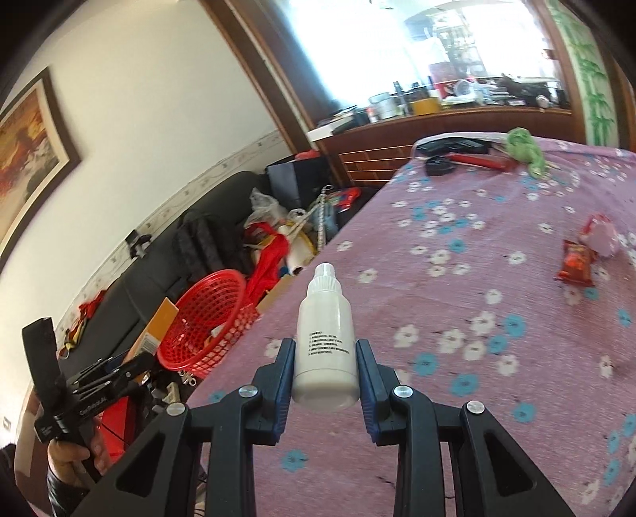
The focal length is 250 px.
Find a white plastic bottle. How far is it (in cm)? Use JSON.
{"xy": [326, 338], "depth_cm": 10.1}
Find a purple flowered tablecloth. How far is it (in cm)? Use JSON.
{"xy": [496, 318], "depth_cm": 18.5}
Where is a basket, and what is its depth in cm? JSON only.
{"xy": [207, 318], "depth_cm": 46.7}
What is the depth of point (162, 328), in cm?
23.1
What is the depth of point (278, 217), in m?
1.12
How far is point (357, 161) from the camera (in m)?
1.07
